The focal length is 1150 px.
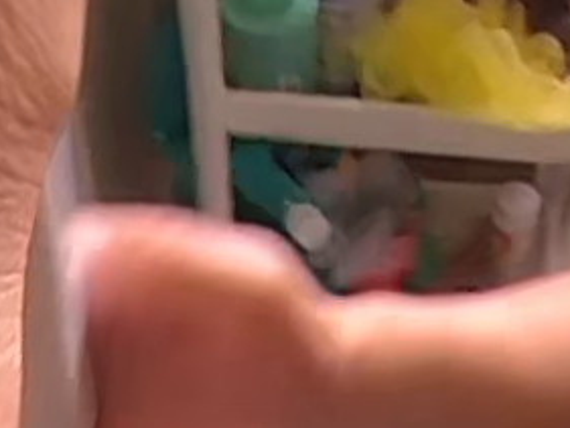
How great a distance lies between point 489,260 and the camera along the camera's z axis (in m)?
1.118

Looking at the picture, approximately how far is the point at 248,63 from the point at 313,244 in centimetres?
15.9

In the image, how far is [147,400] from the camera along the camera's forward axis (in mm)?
300

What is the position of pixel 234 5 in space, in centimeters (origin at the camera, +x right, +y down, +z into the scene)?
(-3.7, -15.6, 87.0)

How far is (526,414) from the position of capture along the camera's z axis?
0.361 meters

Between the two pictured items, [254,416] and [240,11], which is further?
[240,11]

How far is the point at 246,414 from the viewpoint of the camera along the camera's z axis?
305mm

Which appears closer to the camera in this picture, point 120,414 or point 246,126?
point 120,414

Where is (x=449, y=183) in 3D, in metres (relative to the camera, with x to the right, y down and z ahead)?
(0.159, -0.030, 1.111)

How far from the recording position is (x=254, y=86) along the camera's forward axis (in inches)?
36.17

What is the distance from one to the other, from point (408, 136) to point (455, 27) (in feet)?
0.322

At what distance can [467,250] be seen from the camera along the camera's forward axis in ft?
3.630

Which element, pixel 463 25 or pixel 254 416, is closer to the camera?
pixel 254 416

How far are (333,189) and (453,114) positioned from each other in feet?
0.581

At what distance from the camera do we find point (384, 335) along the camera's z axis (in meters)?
0.327

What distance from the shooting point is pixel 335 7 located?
0.898m

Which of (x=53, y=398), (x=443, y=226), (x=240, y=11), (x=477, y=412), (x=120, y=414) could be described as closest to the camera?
(x=53, y=398)

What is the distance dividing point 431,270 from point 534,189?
0.134 metres

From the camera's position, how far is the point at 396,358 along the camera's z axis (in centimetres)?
32.5

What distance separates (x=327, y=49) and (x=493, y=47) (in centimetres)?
13.1

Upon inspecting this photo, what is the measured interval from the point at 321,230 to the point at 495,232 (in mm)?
234

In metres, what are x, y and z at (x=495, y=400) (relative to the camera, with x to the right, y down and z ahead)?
(0.065, 0.058, 0.353)

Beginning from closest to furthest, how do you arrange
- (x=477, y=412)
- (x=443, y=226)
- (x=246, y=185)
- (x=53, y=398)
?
(x=53, y=398), (x=477, y=412), (x=246, y=185), (x=443, y=226)
